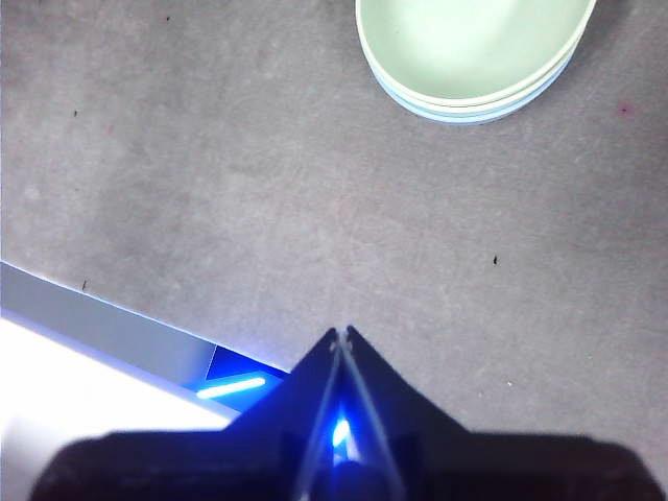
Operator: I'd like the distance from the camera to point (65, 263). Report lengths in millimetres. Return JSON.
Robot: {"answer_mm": 426}
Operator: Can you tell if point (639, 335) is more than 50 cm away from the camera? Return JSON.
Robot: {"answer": false}
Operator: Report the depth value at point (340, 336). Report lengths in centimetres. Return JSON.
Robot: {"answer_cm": 12.4}
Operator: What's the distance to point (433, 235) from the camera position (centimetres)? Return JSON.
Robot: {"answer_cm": 34.9}
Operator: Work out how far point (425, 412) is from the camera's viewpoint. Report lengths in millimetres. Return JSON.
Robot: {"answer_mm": 85}
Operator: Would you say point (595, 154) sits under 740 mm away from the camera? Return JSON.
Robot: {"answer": true}
